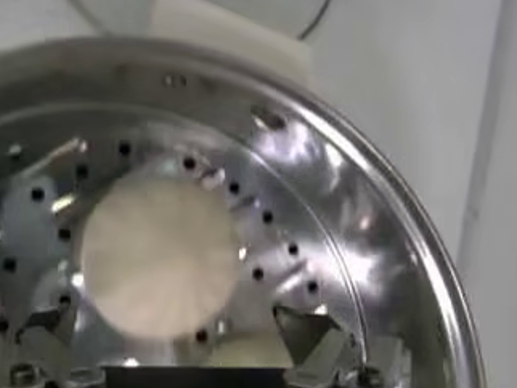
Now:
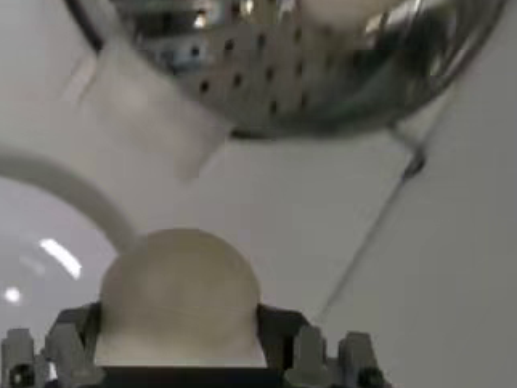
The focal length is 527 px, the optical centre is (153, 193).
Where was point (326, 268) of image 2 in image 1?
out of view
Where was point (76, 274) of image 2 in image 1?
out of view
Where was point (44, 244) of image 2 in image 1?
out of view
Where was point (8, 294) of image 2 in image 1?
out of view
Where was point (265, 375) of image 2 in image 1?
on the gripper
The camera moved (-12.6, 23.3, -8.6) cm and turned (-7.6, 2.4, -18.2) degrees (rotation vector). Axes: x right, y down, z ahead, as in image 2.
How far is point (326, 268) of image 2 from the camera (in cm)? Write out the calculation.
Same point in image 1: out of view, so can't triangulate
Estimated depth ≈ 56.0 cm
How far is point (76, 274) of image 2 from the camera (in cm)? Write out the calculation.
Same point in image 1: out of view, so can't triangulate
Estimated depth ≈ 47.1 cm
